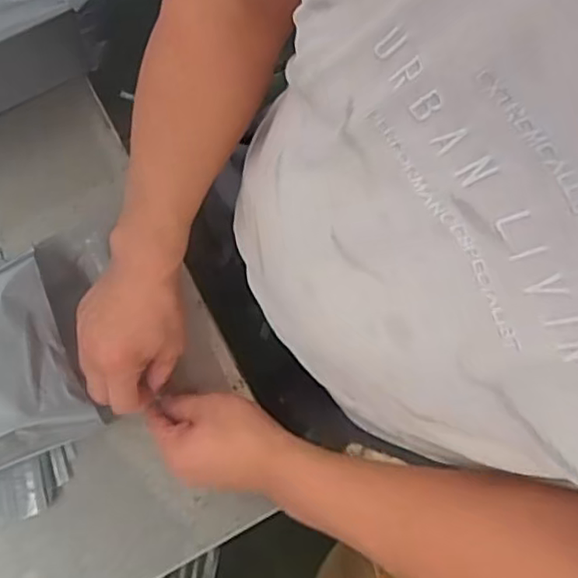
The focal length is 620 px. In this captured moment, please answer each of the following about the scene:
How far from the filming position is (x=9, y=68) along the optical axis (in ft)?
1.910

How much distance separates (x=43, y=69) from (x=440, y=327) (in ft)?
1.693

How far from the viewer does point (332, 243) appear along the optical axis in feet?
1.152

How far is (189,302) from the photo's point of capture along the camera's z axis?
0.664 m

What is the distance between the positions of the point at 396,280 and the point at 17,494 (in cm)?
44.5

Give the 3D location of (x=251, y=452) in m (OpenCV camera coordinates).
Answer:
(-0.035, 0.121, 0.520)

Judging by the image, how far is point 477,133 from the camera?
24.6 centimetres

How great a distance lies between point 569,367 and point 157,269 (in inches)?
12.61

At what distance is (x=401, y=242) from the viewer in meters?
0.312

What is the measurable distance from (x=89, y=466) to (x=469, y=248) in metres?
0.465

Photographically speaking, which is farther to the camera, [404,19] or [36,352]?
[36,352]

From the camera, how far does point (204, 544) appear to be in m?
0.617

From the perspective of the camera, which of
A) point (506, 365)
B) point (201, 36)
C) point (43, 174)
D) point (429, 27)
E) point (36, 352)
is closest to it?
point (429, 27)

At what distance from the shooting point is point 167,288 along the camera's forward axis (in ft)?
1.711

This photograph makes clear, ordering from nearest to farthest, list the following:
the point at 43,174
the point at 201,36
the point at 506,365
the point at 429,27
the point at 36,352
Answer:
the point at 429,27 → the point at 506,365 → the point at 201,36 → the point at 36,352 → the point at 43,174

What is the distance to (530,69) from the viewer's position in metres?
0.218

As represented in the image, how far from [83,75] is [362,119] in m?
0.500

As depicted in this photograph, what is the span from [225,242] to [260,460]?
270mm

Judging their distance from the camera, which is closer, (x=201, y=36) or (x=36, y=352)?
(x=201, y=36)

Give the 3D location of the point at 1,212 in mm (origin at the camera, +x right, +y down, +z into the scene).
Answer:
(-314, -80, 630)

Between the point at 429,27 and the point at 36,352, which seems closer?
the point at 429,27

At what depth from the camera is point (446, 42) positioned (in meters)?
0.232

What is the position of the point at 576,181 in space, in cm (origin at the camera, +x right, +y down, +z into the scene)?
(9.2, -3.9, 23.1)
